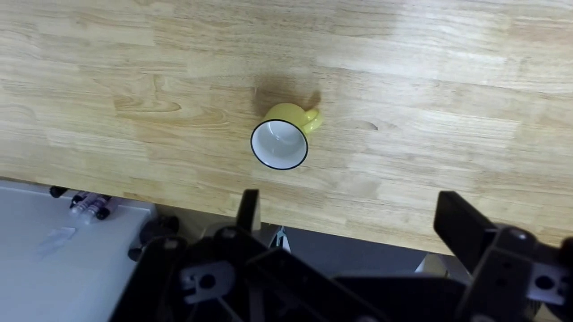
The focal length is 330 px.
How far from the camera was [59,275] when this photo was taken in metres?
1.435

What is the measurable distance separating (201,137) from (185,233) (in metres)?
1.392

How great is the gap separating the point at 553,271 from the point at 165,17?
59.3 cm

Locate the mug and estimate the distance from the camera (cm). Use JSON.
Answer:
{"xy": [278, 145], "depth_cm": 60.8}

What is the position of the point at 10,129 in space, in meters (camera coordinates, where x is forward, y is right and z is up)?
(0.749, -0.632, 0.078)

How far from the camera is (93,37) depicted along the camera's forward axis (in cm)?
58.7

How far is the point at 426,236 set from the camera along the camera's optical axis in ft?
2.288

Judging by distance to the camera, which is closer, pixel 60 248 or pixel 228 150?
pixel 228 150

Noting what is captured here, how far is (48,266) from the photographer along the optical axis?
1467mm

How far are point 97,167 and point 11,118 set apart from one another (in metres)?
0.205

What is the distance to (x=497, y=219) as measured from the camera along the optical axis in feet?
2.108

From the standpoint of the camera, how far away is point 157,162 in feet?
2.371

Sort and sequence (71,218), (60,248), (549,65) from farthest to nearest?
(71,218), (60,248), (549,65)

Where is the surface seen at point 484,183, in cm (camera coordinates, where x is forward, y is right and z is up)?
(60.3, 35.9, -3.7)

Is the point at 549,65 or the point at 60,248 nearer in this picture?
the point at 549,65

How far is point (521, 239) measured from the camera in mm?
112

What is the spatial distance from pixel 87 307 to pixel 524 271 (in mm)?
1682

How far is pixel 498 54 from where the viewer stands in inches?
19.06
